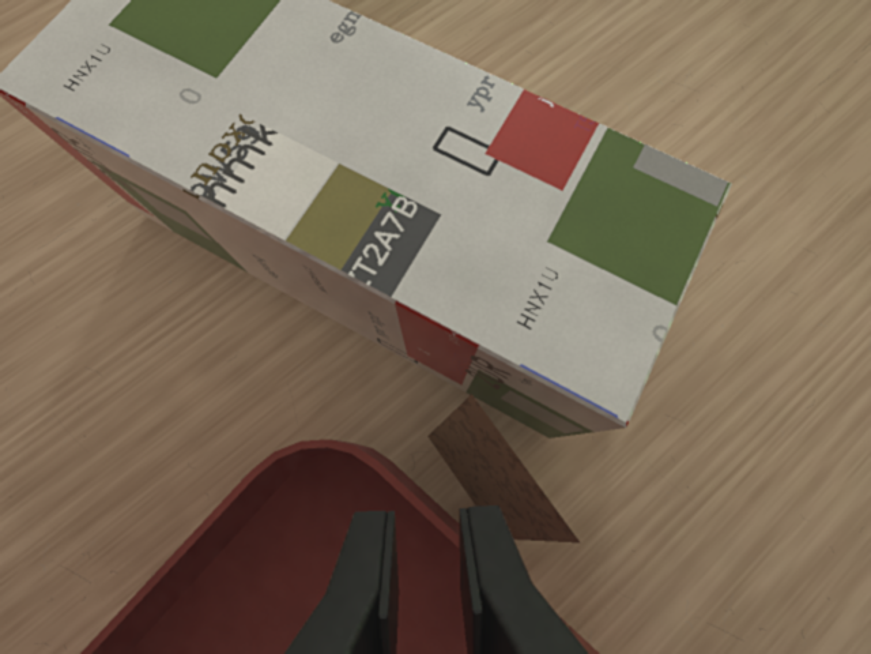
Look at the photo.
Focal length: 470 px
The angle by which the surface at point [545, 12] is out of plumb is 90 degrees.
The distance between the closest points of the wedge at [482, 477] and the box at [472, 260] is 8 mm.
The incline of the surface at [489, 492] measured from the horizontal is 76 degrees.
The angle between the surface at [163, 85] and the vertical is 90 degrees.
